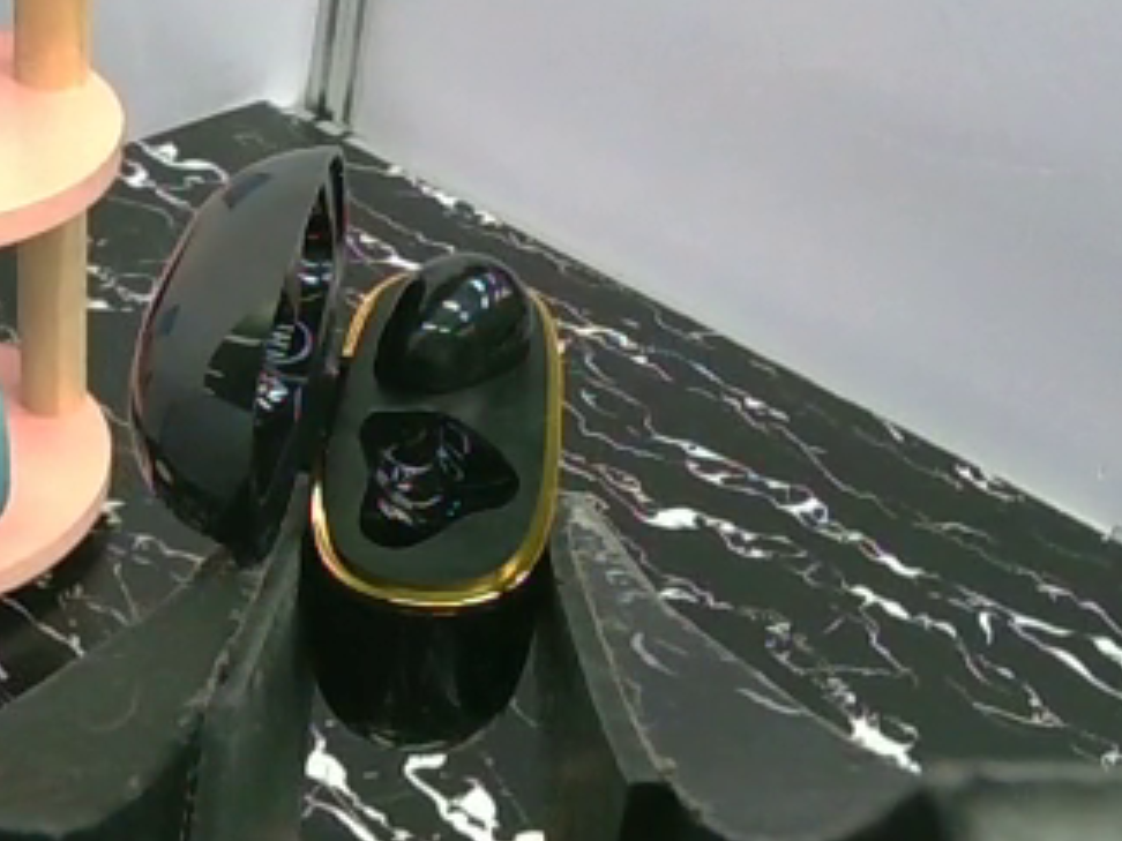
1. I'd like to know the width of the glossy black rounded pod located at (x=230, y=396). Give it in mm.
18
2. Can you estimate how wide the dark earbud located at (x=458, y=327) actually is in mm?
15
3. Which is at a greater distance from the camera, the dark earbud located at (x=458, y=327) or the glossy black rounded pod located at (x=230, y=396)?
dark earbud
